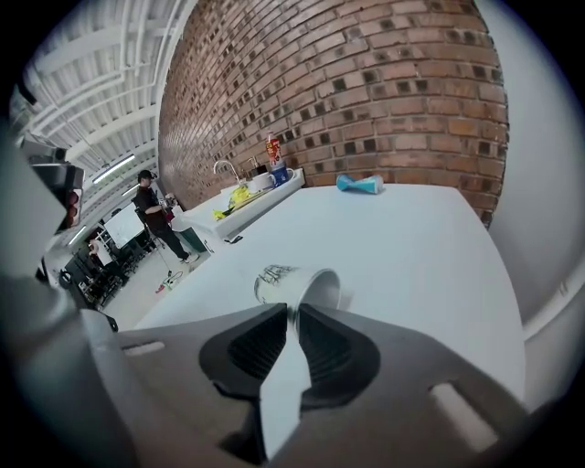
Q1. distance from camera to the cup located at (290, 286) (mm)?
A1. 128 mm

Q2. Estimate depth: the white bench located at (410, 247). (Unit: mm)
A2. 191 mm

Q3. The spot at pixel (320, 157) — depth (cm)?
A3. 57.2 cm

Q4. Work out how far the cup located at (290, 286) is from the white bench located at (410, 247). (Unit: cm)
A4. 21.1 cm

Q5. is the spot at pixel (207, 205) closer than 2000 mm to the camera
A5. yes

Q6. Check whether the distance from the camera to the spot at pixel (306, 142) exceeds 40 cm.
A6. yes

